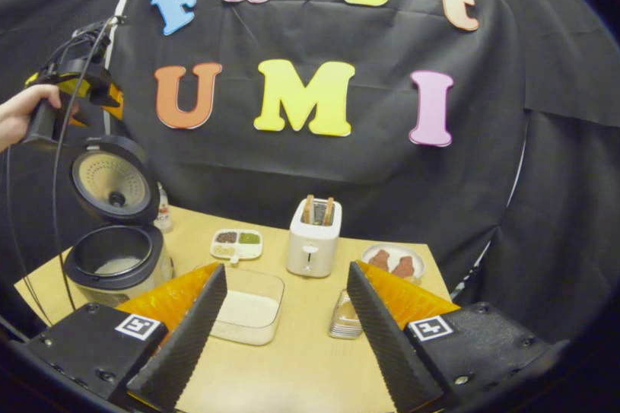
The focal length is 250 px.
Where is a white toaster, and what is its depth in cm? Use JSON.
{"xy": [313, 236], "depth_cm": 55.7}
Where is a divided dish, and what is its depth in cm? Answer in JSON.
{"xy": [236, 243], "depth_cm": 72.7}
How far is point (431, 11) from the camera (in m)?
0.63
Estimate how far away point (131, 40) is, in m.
0.76
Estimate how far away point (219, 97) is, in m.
0.88
